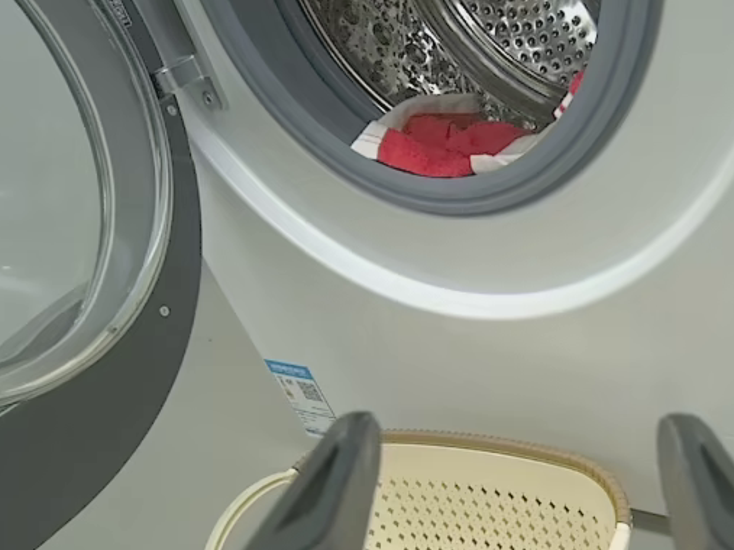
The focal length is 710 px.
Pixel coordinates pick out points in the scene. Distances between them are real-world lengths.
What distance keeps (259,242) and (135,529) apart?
354mm

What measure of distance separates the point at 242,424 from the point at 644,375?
0.55m

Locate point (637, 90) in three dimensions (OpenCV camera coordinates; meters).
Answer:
(0.140, -0.096, 0.375)

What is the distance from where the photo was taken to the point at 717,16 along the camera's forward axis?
0.34 m

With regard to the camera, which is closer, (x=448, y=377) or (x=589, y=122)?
(x=589, y=122)

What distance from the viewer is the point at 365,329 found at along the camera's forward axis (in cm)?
58.1

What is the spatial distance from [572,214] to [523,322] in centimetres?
8.1

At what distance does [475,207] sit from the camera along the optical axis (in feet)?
1.55

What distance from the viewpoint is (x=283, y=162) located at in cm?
57.8

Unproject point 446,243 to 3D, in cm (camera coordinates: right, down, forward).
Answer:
(5.6, -2.2, 50.5)

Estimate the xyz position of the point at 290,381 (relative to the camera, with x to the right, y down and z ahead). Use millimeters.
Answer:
(-73, 101, 692)

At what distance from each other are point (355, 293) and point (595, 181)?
21.9 centimetres

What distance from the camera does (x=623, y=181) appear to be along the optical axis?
0.40 metres

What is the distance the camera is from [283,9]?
23.70 inches

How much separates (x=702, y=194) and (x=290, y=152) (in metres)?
0.31

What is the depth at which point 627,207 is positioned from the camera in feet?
1.33

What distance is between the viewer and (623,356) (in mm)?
444

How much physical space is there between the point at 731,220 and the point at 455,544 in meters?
0.33

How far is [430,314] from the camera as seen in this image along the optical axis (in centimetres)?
52.5
